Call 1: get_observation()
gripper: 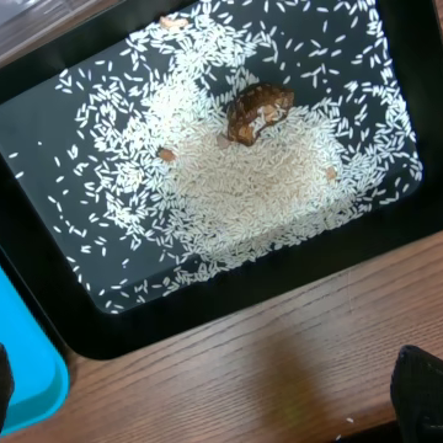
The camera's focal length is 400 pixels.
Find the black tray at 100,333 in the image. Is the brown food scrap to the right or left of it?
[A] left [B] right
B
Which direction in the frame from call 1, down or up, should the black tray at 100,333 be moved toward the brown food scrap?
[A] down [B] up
B
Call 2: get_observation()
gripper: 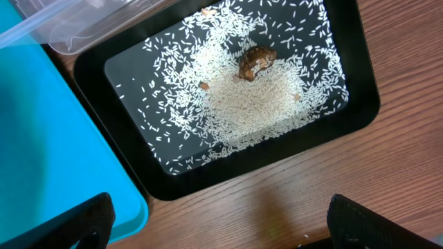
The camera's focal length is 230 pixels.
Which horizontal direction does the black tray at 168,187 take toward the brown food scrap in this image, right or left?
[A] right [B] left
A
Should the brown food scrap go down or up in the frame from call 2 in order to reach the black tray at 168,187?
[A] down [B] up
A
